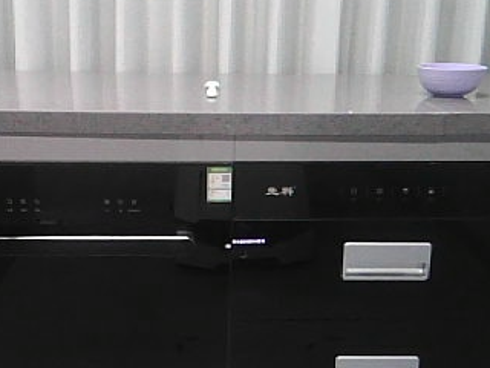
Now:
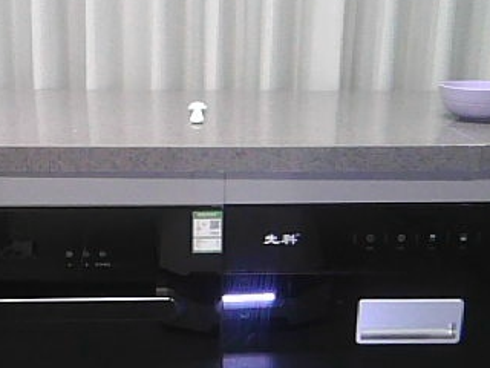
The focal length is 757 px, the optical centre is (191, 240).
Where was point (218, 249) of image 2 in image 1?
[228, 198]
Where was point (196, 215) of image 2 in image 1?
[210, 170]
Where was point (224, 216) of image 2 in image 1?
[233, 172]
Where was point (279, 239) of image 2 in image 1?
[278, 191]
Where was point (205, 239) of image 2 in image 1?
[218, 190]
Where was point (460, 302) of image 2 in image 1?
[428, 245]
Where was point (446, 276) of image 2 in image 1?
[416, 223]
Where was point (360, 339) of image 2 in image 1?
[345, 276]
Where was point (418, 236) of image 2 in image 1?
[394, 190]
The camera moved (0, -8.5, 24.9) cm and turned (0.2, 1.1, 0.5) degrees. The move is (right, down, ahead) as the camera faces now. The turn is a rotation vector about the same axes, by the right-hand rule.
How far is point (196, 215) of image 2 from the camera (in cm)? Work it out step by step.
In image 1: (210, 170)
Lens distortion: small
With the camera's turn undone = (210, 170) rotated by (-0.2, -1.1, -0.5) degrees = (195, 173)
Parallax in y = 173 - 215 = -42 px
Pixels from centre = 173 - 240 = -67 px
Depth = (focal length * move down - pixels from centre * move ahead) / parallax = (757 * (-8.5) - (-67) * 24.9) / (-42) = (-6434.5 - (-1668.3)) / (-42) = -4766.2 / (-42) = 113.5 cm
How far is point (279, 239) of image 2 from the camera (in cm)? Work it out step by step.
In image 1: (278, 191)
Lens distortion: small
With the camera's turn undone = (278, 191) rotated by (-0.2, -1.1, -0.5) degrees = (263, 193)
Parallax in y = 193 - 239 = -46 px
Pixels from centre = 193 - 240 = -47 px
Depth = (focal length * move down - pixels from centre * move ahead) / parallax = (757 * (-8.5) - (-47) * 24.9) / (-46) = (-6434.5 - (-1170.3)) / (-46) = -5264.2 / (-46) = 114.4 cm
